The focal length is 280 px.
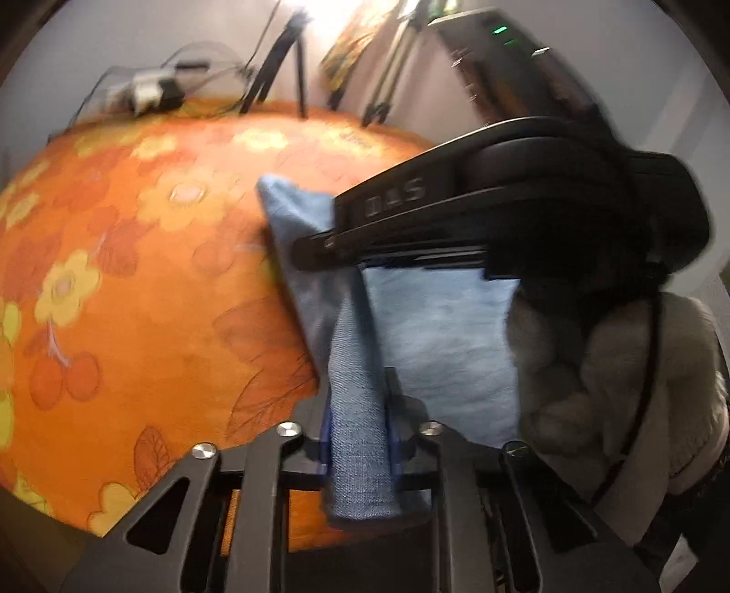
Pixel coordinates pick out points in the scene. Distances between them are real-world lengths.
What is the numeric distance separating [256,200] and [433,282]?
0.546 feet

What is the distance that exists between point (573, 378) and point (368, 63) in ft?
1.97

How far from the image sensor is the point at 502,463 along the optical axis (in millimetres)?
60

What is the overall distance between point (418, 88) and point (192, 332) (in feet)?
2.04

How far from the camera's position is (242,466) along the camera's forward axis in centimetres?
6.2

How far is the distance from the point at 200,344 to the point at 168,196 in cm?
15.2

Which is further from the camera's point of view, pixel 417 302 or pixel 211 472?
pixel 417 302

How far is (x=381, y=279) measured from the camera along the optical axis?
20.3 centimetres

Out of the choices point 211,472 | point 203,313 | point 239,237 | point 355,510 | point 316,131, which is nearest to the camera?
point 211,472

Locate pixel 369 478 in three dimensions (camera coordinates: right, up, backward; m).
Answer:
(0.003, -0.063, -0.085)

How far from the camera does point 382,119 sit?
1.649 feet

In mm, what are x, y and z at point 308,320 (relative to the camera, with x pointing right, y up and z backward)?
(-27, -9, -144)

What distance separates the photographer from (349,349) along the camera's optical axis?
0.12 m

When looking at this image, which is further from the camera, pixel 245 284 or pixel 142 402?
pixel 245 284

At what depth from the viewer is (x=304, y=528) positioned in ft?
0.32

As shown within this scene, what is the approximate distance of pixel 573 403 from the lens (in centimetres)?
6.7

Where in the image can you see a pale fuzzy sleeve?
[615, 378]

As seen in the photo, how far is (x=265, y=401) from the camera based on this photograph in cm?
13.0
